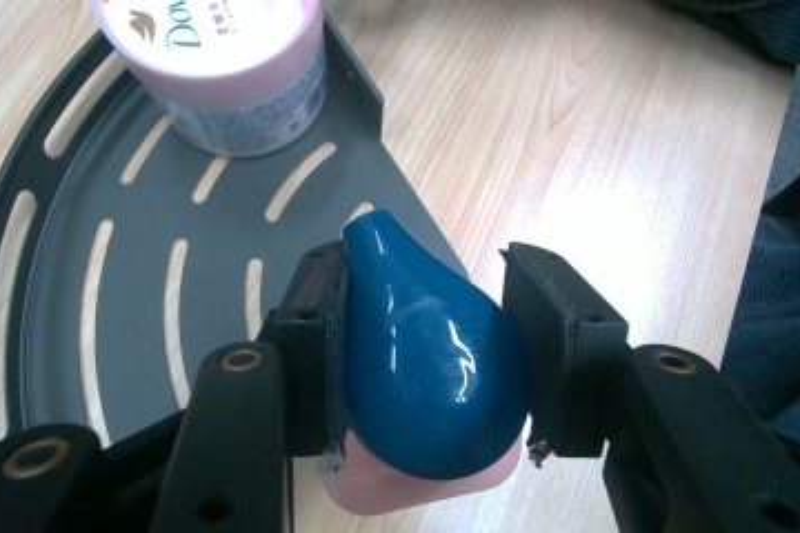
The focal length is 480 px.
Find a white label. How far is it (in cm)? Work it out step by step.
Position in the image: (196, 38)
Opposite edges: (114, 37), (294, 37)
Size in the image = 294 - 114 = 180 px
True size: about 7.3 cm
Distance from the camera = focal length * true size / size in the image = 480 * 7.3 / 180 = 19.5 cm
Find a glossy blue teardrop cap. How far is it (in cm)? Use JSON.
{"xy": [434, 363], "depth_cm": 8.9}
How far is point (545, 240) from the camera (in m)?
0.258
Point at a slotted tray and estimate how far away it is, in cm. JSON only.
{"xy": [150, 240], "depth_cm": 24.4}
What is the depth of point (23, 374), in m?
0.223
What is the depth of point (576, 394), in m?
0.078
